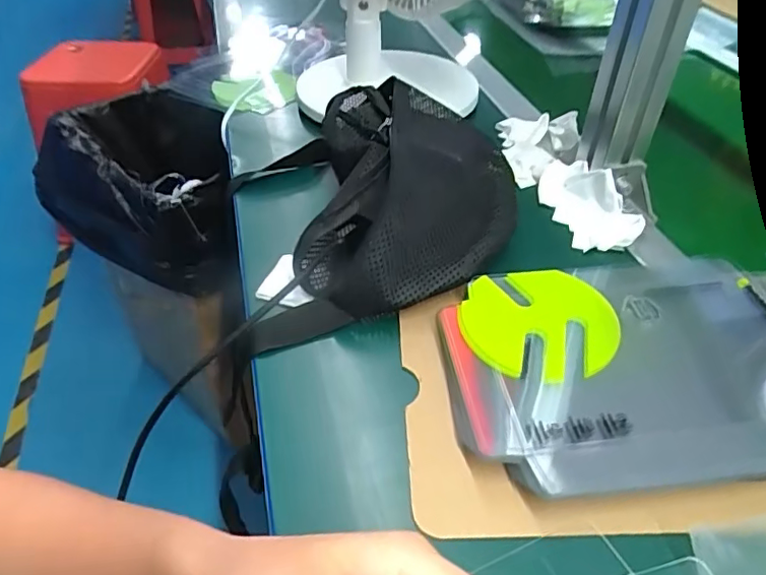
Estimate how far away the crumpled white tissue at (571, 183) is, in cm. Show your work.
Endpoints: (522, 119), (607, 251)
Physical size ≈ 14.2 cm
Size in the image = √((607 − 522)² + (251 − 119)²) = 157 px
Focal length ≈ 580 px
Distance = focal length × physical size / size in the image = 580 × 14.2 / 157 = 52.5 cm
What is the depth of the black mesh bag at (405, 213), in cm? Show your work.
Endpoints: (393, 78), (393, 311)
Physical size ≈ 18.6 cm
Size in the image = 311 − 78 = 233 px
Distance = focal length × physical size / size in the image = 580 × 18.6 / 233 = 46.3 cm
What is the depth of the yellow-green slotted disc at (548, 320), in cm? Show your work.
Endpoints: (458, 328), (621, 328)
Physical size ≈ 10.3 cm
Size in the image = 621 − 458 = 163 px
Distance = focal length × physical size / size in the image = 580 × 10.3 / 163 = 36.7 cm
